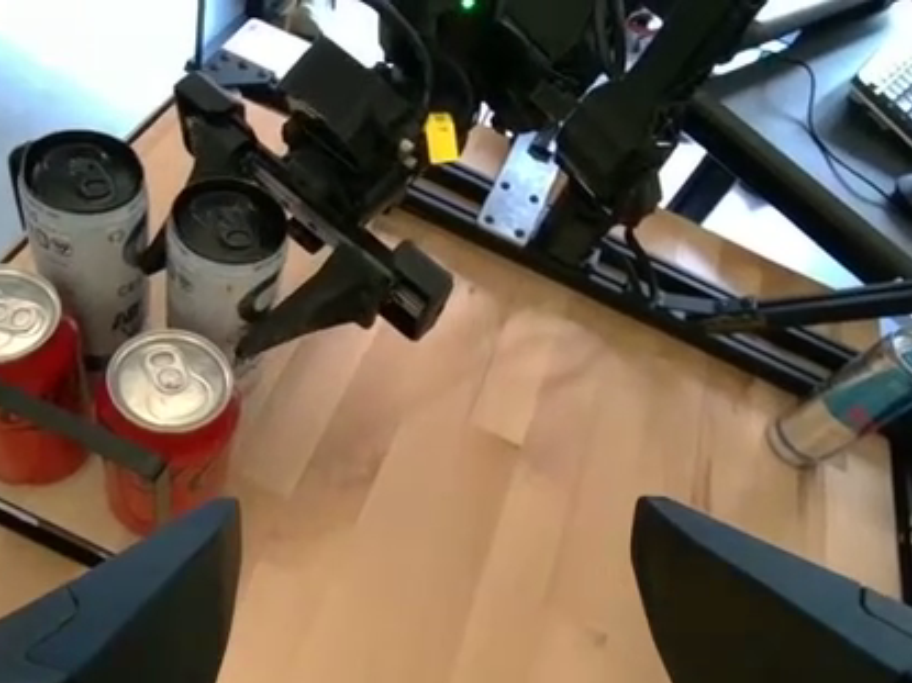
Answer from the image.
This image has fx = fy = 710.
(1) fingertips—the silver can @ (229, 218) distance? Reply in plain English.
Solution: Straight-line range from the fingertips to the silver can @ (229, 218): 256 millimetres.
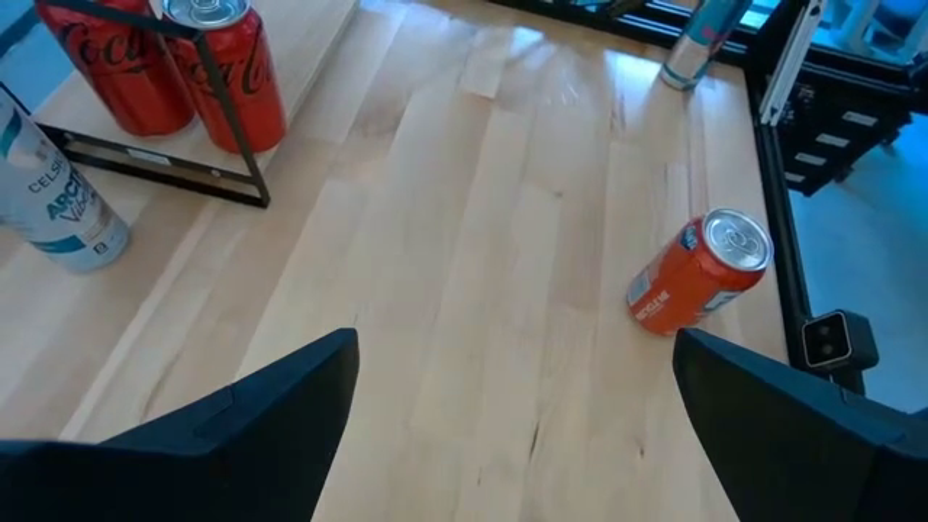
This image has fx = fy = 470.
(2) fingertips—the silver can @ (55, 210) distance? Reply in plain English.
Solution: Straight-line range from the fingertips to the silver can @ (55, 210): 367 millimetres.
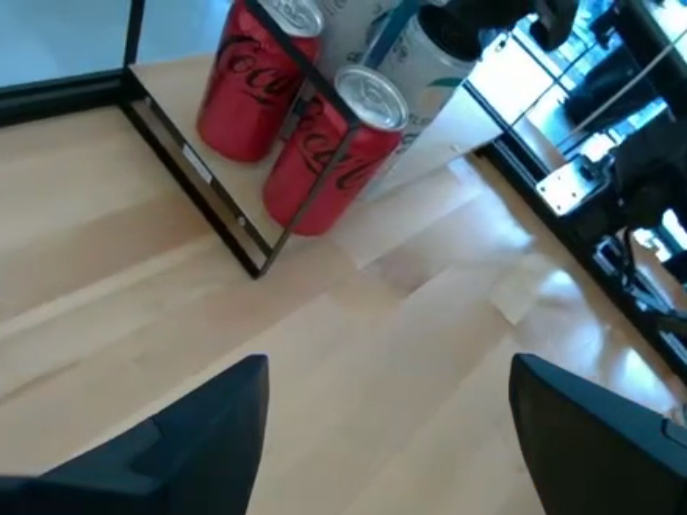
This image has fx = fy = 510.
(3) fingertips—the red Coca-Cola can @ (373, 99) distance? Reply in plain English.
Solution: Straight-line range from the fingertips to the red Coca-Cola can @ (373, 99): 253 millimetres.
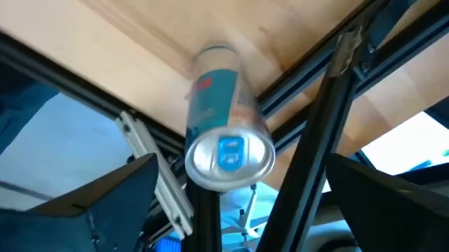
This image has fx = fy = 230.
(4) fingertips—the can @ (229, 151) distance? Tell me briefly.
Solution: Straight-line range from the fingertips to the can @ (229, 151): 24 millimetres.
